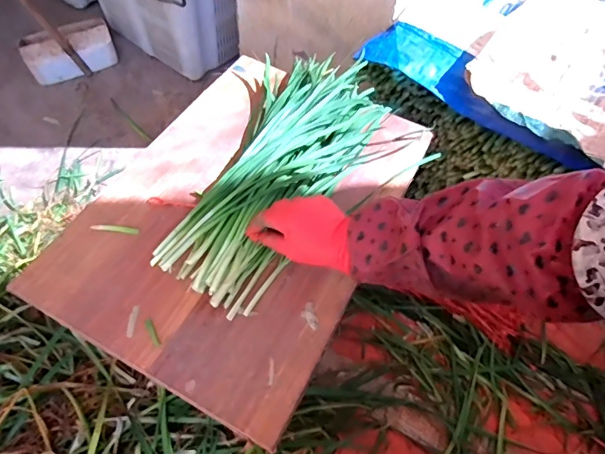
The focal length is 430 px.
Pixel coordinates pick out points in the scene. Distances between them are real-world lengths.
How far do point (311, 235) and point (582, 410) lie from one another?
1.997 feet

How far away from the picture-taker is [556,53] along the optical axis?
28.49 inches

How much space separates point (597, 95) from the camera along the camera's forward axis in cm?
68.5

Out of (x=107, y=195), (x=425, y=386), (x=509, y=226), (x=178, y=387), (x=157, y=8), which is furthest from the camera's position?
(x=157, y=8)

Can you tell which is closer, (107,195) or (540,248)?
(540,248)

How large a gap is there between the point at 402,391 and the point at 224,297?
0.40 meters

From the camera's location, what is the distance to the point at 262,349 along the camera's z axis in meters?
0.51

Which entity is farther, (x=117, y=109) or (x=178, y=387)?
(x=117, y=109)

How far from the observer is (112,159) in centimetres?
99.8

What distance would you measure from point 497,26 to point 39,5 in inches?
47.83

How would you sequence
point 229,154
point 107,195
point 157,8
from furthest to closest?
point 157,8 > point 229,154 > point 107,195

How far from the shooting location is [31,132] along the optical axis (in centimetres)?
101.6

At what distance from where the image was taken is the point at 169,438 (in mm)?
641

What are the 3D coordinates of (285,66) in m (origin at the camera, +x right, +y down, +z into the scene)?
(-0.040, -0.372, 0.999)

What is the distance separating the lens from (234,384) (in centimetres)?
49.1

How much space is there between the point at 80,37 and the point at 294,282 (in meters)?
0.95

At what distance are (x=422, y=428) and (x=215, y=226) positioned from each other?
49.2cm

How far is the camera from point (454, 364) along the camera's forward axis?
2.533 ft

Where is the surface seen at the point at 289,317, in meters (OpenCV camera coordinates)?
(-0.016, 0.112, 0.535)

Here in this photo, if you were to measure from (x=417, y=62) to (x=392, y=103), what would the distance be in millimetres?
104

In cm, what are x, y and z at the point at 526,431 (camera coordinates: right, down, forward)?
(37.0, 33.8, 71.7)

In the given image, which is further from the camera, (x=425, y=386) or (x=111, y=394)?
(x=425, y=386)

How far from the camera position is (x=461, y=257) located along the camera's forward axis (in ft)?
1.28
